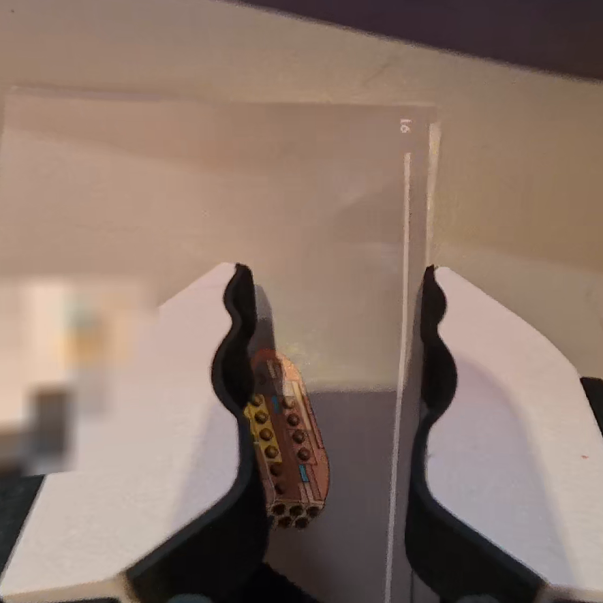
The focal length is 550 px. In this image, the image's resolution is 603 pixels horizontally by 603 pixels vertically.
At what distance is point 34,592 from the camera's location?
0.06m

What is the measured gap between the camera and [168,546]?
6.5 centimetres

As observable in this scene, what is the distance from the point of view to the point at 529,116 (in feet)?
0.53

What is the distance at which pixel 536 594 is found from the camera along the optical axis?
0.06 m

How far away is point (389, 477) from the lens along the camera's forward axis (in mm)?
158

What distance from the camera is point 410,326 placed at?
0.16 meters

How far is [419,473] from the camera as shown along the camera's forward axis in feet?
0.24

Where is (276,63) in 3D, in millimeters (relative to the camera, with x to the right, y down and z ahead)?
(-6, -70, 167)

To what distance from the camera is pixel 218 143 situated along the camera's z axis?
0.17 m

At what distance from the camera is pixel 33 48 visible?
0.564 feet

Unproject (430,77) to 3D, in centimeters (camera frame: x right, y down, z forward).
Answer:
(4.0, -6.6, 16.3)
